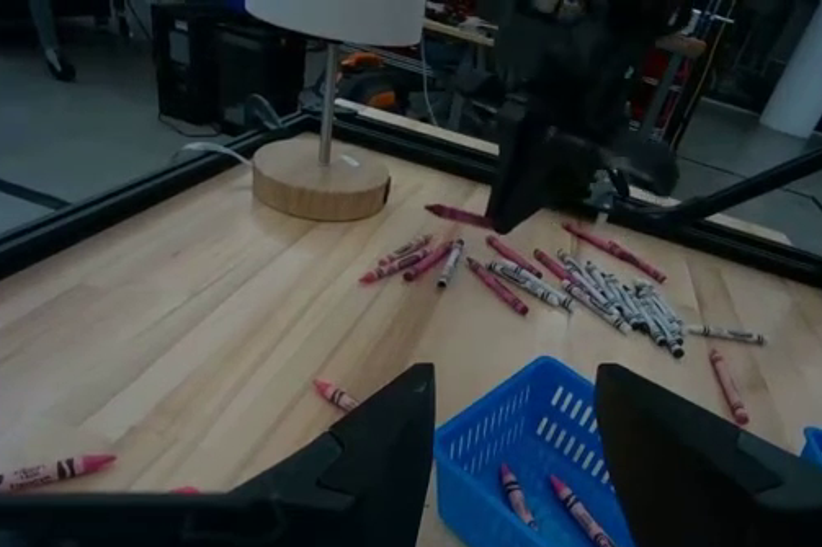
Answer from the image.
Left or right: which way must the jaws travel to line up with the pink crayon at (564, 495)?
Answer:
right
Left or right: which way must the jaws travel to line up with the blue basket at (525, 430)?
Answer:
right
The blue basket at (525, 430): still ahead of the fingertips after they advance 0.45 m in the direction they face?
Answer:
no
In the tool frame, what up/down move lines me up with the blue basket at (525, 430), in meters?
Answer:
0.138 m down
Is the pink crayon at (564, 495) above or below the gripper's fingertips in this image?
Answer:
below
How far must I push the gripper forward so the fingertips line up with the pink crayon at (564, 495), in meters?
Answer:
about 0.153 m
